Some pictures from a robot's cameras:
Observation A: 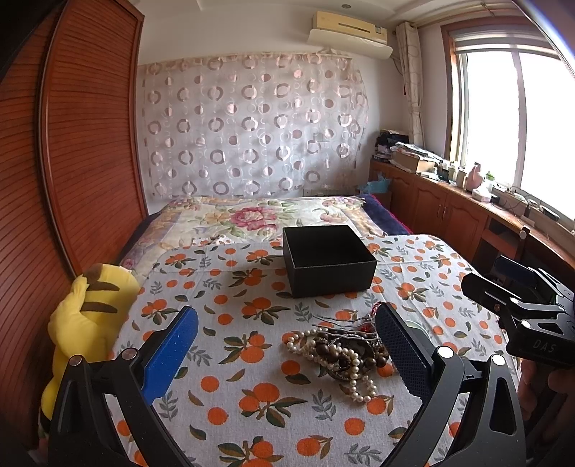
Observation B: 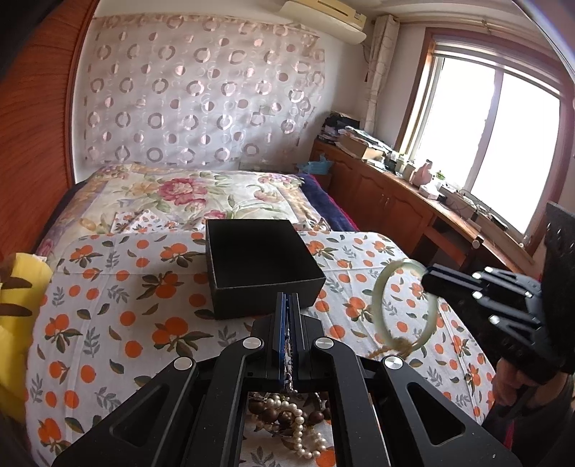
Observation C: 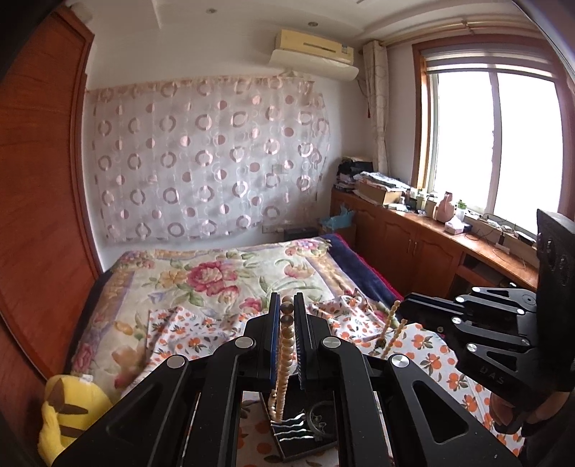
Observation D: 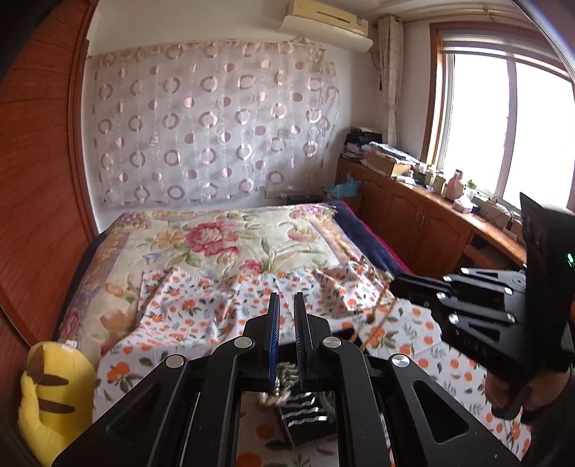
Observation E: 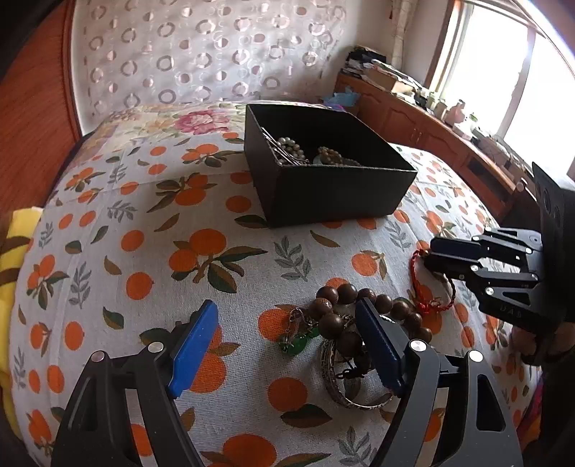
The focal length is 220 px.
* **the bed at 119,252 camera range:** 13 cm.
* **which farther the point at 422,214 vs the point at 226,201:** The point at 422,214.
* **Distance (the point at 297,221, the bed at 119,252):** 14 cm.
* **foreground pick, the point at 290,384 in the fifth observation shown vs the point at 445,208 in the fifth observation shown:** The point at 290,384 in the fifth observation shown.
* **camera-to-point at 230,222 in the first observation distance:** 119 cm.
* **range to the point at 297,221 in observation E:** 17 cm.
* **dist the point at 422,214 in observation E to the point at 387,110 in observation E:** 161 cm.
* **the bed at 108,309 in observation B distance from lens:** 19 cm.
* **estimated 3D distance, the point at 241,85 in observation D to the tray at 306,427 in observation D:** 203 cm.
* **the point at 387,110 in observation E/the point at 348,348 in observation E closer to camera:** The point at 348,348 in observation E.
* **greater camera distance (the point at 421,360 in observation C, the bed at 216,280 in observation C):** The bed at 216,280 in observation C.
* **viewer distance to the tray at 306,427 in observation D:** 17 cm.
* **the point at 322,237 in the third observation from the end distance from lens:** 157 cm.
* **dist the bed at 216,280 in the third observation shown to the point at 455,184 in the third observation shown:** 195 cm.
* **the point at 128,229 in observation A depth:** 97 cm.
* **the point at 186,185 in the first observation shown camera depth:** 201 cm.
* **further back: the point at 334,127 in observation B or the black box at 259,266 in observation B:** The point at 334,127 in observation B.
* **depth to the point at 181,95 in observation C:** 140 cm.
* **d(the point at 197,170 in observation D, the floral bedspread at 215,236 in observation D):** 102 cm.
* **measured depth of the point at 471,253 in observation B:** 57 cm.
